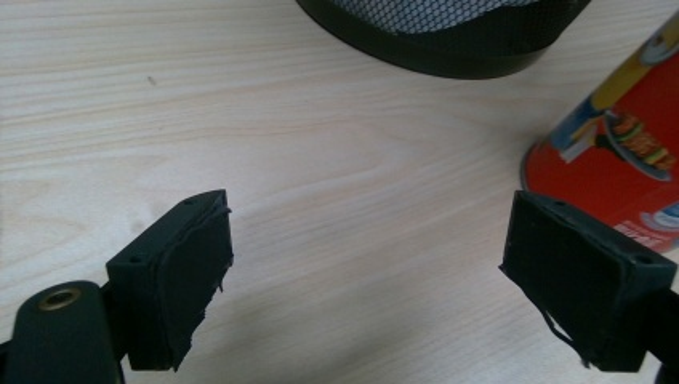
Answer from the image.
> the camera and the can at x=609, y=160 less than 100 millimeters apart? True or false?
false
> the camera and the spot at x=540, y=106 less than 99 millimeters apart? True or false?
false
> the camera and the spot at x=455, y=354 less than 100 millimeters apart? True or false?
false
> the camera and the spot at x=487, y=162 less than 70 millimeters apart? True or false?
false
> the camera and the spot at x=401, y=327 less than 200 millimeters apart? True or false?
true
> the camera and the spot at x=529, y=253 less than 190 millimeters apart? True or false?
true
